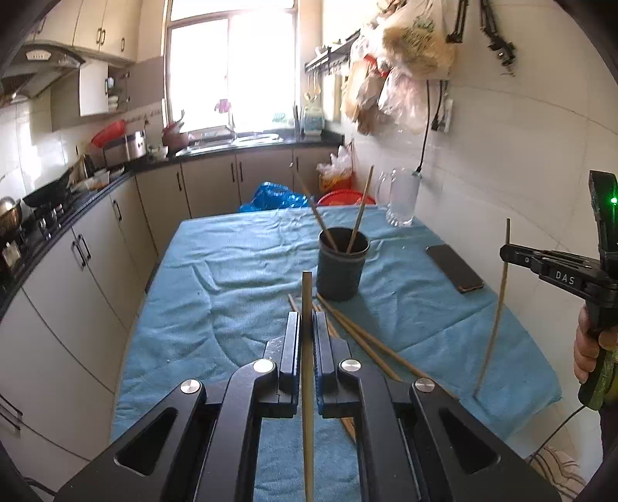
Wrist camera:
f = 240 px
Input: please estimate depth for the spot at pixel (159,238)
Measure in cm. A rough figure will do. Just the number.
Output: 154
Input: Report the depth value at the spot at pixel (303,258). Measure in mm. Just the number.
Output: 500
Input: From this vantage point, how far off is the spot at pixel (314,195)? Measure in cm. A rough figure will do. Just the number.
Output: 164
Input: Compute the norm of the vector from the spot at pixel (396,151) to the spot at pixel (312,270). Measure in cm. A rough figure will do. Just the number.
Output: 77
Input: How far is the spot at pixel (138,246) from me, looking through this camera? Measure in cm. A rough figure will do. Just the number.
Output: 129
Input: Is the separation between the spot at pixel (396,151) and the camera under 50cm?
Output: No.
